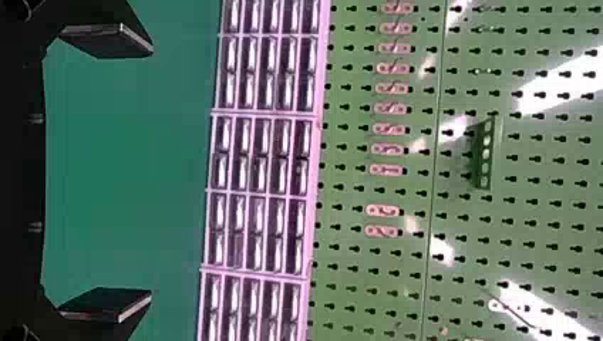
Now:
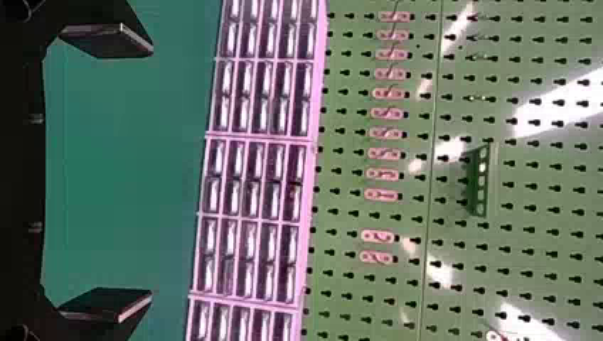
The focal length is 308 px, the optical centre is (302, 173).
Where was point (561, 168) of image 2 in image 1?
[565, 140]
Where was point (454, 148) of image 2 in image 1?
[459, 122]
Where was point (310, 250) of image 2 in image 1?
[317, 225]
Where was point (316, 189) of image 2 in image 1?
[321, 165]
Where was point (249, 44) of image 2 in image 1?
[253, 20]
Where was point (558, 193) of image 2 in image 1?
[561, 165]
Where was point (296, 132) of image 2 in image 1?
[302, 108]
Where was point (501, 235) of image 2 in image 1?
[504, 207]
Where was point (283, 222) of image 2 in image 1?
[291, 196]
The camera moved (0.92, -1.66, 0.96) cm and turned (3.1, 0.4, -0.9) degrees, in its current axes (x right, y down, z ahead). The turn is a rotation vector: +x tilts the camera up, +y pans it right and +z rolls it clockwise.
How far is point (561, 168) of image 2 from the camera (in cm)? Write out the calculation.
Same point in image 1: (565, 140)
Lens distortion: small
With the camera's turn undone = (565, 140) rotated by (-3.1, -0.4, 0.9) degrees = (561, 161)
Shift in y = 161 − 168 = -7 px, too small to triangulate
Depth ≈ 69.3 cm
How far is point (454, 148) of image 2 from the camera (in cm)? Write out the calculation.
Same point in image 1: (459, 122)
Lens distortion: small
With the camera's turn undone = (459, 122) rotated by (-3.1, -0.4, 0.9) degrees = (456, 142)
Shift in y = 142 − 148 = -6 px, too small to triangulate
Depth ≈ 72.4 cm
